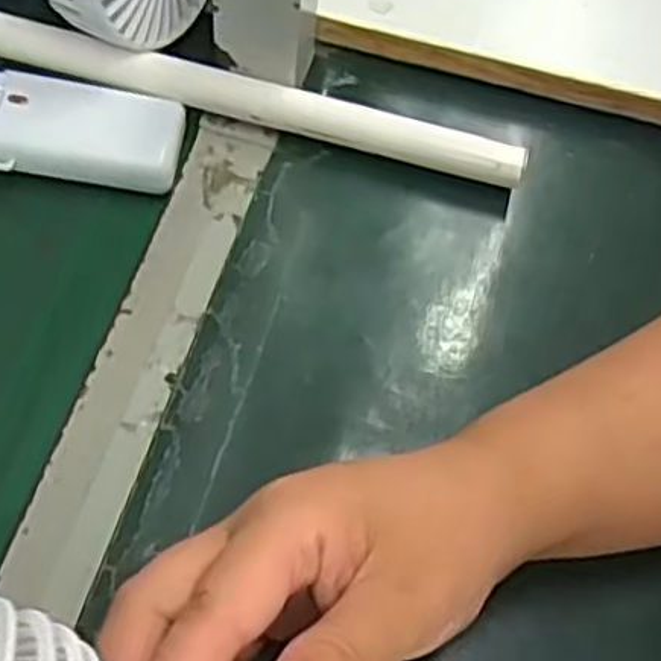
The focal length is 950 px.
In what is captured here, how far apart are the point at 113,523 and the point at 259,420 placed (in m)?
0.064

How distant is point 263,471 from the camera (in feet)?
1.197

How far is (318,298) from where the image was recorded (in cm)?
39.5

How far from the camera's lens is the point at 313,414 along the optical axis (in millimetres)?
376

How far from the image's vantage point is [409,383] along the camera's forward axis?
382 millimetres

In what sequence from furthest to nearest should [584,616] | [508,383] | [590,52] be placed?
[590,52], [508,383], [584,616]

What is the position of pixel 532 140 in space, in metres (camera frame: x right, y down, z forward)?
(0.100, -0.094, 0.455)

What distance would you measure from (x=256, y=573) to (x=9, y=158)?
0.794 ft

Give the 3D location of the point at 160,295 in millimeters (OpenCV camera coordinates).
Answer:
(-69, -15, 399)

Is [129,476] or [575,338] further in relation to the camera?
[575,338]

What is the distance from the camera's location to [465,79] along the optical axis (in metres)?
0.461

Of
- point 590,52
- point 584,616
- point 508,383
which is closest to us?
point 584,616

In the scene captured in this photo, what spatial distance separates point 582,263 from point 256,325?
0.152 metres

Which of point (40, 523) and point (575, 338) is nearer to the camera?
point (40, 523)

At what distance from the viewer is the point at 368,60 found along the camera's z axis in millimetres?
465

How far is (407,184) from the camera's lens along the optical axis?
0.437 meters

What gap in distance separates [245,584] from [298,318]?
0.523ft

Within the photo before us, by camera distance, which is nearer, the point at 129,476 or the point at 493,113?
the point at 129,476

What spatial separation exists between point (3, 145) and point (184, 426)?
148 millimetres

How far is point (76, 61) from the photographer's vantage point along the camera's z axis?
43.1 cm

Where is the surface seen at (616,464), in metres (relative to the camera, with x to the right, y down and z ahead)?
(0.092, 0.043, 0.302)

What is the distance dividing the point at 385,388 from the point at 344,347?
0.024 meters

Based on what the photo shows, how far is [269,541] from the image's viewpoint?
254mm
